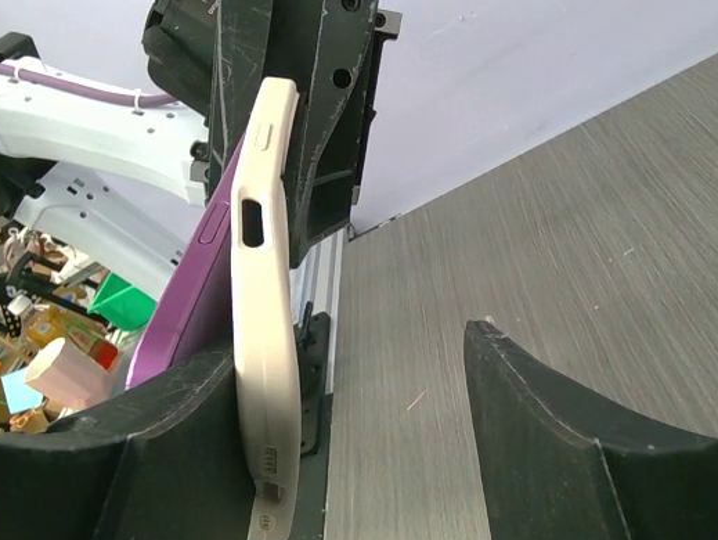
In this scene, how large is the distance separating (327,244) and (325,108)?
61.9 centimetres

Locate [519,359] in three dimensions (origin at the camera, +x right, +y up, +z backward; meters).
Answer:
(0.032, -0.018, -0.108)

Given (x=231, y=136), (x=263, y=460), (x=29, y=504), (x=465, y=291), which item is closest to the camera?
(x=29, y=504)

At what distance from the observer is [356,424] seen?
543 millimetres

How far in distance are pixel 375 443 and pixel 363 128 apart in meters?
0.356

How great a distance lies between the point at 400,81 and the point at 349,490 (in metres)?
0.505

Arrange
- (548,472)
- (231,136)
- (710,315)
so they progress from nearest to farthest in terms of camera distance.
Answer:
(548,472), (231,136), (710,315)

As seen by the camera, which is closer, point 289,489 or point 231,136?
point 289,489

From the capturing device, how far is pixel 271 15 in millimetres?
216

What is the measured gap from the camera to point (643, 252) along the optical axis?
48.1 cm

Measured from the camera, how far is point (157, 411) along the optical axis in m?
0.083

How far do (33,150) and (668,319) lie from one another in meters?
0.502

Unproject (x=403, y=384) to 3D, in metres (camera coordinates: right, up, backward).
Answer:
(0.045, -0.114, -0.543)

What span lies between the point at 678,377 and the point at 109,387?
32.07 inches

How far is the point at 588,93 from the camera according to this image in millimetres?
709

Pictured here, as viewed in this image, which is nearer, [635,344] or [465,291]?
[635,344]

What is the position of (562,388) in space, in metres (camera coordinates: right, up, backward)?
(0.035, -0.021, -0.093)

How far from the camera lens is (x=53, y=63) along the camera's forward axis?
717mm

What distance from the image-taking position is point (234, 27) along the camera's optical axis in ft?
0.694

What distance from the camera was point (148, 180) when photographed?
39.1 centimetres

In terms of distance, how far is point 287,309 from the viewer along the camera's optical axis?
0.116 meters

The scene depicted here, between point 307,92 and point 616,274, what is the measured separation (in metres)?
0.374

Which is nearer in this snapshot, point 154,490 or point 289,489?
point 154,490
